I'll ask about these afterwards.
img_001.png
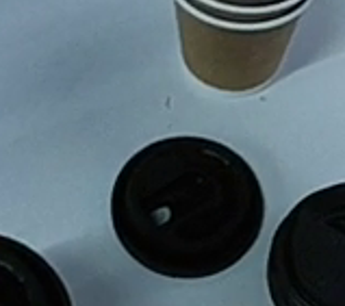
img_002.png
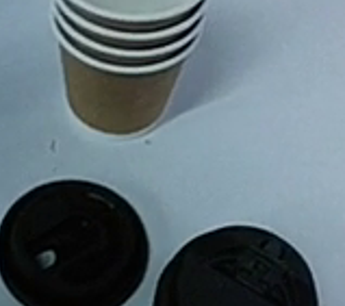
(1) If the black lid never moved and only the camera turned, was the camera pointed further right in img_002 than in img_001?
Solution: yes
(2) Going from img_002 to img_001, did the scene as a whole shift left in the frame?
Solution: no
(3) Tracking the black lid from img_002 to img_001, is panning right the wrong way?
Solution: no
